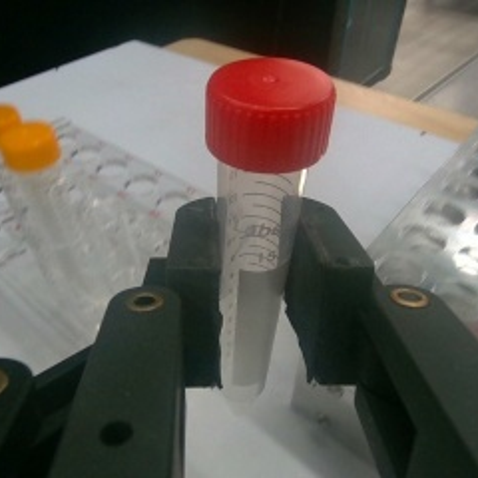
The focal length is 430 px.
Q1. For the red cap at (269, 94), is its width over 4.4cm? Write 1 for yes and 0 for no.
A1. 0

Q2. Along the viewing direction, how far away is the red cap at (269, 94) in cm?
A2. 6.3

